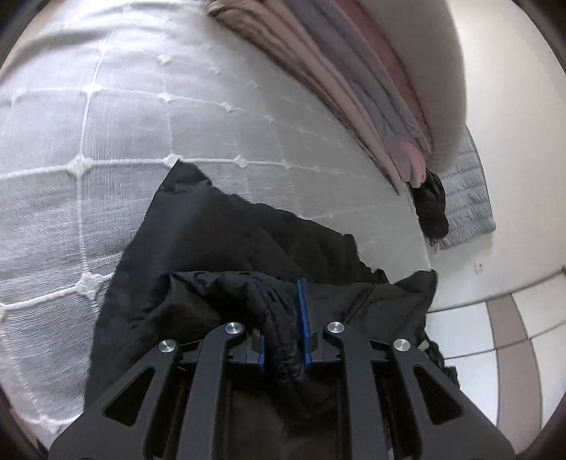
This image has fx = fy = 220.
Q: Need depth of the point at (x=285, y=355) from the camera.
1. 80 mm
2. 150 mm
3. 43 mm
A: 1.
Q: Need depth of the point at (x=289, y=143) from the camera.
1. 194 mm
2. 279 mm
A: 2.
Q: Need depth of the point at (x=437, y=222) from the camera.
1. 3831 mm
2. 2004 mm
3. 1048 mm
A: 3.
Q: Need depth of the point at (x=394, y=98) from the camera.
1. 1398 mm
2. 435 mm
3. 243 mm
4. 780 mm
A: 2.
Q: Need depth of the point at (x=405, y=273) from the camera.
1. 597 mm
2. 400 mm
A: 1.
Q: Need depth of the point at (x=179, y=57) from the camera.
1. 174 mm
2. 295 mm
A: 1.
